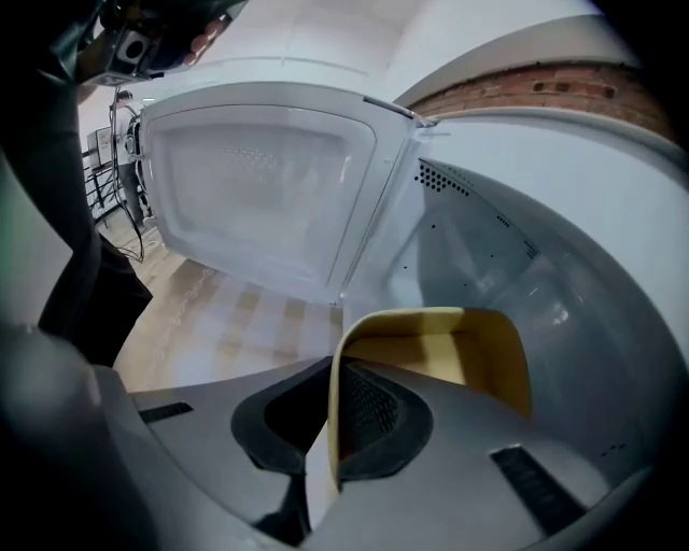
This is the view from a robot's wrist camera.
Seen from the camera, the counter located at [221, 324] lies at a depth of 18.4 centimetres.
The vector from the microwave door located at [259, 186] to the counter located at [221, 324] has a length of 18.0 centimetres.
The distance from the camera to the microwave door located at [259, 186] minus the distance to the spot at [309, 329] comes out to -7.4 centimetres.
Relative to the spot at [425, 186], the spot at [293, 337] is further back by 8.6 centimetres.
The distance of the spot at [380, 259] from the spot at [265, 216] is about 14.0 centimetres.
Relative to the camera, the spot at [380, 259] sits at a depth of 18.4 centimetres.
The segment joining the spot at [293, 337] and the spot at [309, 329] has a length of 2.5 centimetres.
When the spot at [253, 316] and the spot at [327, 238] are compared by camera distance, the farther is the spot at [253, 316].
